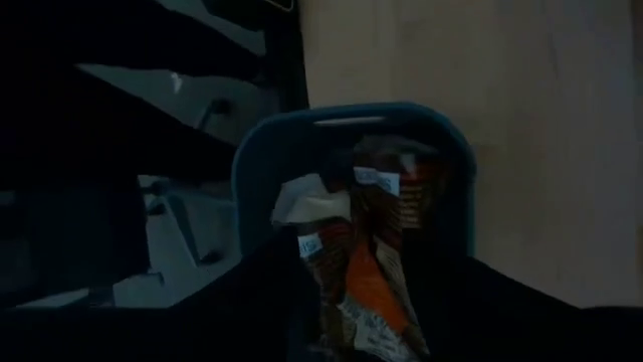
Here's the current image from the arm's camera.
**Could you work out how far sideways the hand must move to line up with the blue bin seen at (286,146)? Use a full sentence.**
The left-right offset of the blue bin seen at (286,146) with respect to the end effector is 0.027 m to the left.

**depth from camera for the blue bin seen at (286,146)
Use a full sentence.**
From the viewpoint of this photo, the blue bin seen at (286,146) is 0.151 m away.

